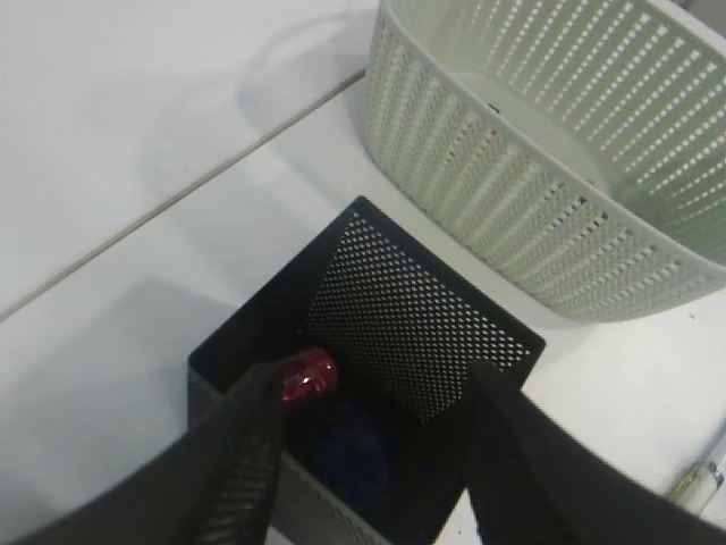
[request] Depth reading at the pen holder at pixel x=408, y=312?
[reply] 0.19 metres
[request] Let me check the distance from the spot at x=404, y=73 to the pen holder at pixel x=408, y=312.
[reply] 0.12 metres
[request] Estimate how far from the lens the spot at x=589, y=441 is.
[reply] 0.27 metres
